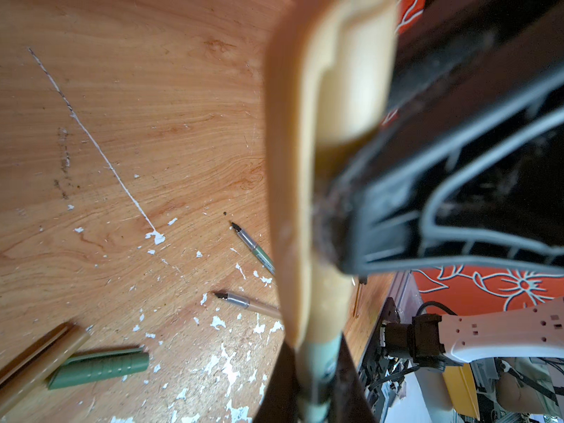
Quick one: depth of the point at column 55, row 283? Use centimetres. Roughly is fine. The depth of the point at column 55, row 283 is 20 centimetres.
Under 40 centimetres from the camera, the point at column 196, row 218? Yes
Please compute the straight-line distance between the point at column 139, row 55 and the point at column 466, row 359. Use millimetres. Straight-line distance, the point at column 139, row 55 to the point at column 466, row 359: 599 millimetres.
